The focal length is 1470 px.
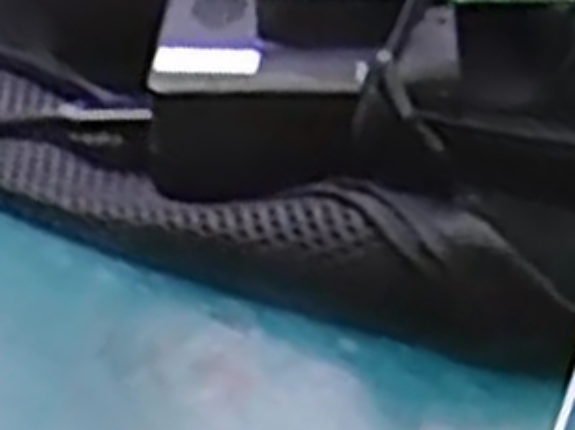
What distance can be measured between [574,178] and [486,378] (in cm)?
4.8

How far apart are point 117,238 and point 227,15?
71mm

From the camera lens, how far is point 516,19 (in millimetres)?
399

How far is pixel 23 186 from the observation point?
380 millimetres

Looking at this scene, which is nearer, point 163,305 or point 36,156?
point 163,305

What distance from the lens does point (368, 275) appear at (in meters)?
0.329

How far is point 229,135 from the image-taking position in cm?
36.1

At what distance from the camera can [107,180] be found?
1.251ft

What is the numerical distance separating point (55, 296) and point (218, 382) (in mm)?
51

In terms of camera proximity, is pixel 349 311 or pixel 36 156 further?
pixel 36 156

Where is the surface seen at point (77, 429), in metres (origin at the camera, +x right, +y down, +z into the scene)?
(-0.046, 0.047, 0.322)

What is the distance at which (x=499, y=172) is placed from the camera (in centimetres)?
33.2

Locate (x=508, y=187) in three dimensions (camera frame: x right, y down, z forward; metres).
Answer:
(0.050, -0.006, 0.338)

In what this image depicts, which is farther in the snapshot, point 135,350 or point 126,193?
point 126,193

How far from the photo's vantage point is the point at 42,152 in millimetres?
388

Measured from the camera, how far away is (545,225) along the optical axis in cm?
34.7

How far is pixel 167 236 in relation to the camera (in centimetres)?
35.7

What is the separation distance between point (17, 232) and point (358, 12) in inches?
4.06

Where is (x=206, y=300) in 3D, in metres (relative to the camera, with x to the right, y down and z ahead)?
(-0.019, 0.020, 0.350)

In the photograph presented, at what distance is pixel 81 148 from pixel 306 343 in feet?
0.304

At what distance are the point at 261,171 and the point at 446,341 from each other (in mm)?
65
